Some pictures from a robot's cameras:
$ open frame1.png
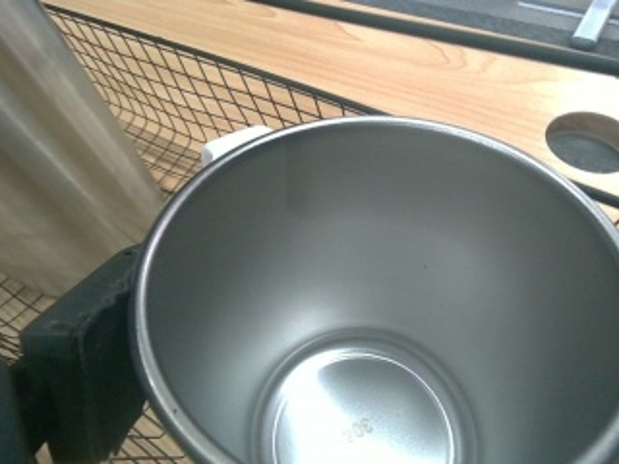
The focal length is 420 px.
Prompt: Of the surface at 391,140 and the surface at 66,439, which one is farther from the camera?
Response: The surface at 391,140

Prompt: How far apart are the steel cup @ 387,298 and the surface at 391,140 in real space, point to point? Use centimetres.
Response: About 4.3 centimeters

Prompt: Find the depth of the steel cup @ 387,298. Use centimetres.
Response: About 11.1 centimeters

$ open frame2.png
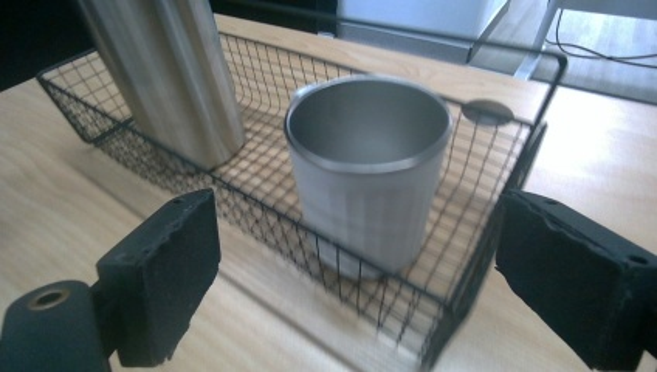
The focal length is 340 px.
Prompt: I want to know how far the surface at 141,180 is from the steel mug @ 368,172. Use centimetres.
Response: About 24.0 centimeters

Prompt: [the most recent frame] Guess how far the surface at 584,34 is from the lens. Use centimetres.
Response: About 181.3 centimeters

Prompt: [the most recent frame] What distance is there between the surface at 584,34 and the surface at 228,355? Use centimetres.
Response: About 235.9 centimeters

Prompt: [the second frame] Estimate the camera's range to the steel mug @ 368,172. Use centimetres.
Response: About 15.6 centimeters

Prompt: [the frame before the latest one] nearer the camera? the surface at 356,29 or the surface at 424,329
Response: The surface at 424,329

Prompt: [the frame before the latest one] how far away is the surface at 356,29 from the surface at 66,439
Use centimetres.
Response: About 33.4 centimeters

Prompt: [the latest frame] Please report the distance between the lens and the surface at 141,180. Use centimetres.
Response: About 30.6 centimeters

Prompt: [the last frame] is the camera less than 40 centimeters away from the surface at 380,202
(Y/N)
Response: Y

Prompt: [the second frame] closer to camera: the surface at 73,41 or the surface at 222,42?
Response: The surface at 222,42

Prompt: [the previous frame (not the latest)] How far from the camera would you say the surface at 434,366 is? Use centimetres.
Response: About 10.7 centimeters

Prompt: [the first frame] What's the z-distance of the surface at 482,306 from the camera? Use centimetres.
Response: About 9.6 centimeters

